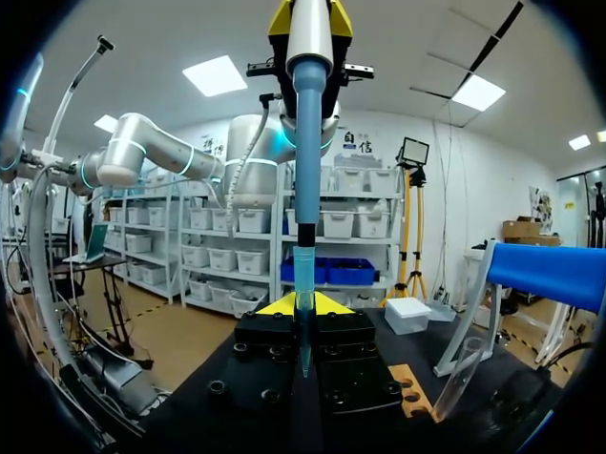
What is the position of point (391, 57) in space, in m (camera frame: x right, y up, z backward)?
(0.836, 1.598, -1.256)

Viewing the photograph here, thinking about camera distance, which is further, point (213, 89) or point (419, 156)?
point (213, 89)

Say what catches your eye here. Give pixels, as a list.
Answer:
- tube [459,379]

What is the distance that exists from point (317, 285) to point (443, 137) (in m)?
2.618

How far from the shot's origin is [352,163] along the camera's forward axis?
2.296 m

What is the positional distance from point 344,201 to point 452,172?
1.683 m

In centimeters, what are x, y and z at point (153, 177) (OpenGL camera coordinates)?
(-201.8, 63.9, -209.8)

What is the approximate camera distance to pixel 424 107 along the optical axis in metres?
1.940

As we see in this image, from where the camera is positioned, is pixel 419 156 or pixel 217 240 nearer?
pixel 419 156

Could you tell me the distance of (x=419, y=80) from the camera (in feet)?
4.831

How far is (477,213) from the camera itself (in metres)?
2.069

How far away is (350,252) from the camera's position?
229.9 cm

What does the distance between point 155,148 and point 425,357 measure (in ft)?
2.759

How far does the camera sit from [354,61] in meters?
1.424

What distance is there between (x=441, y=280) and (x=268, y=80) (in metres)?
3.245

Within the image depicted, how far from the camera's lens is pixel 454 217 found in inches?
83.63

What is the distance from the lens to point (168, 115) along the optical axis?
2275 mm

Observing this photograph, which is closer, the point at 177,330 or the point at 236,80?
the point at 177,330
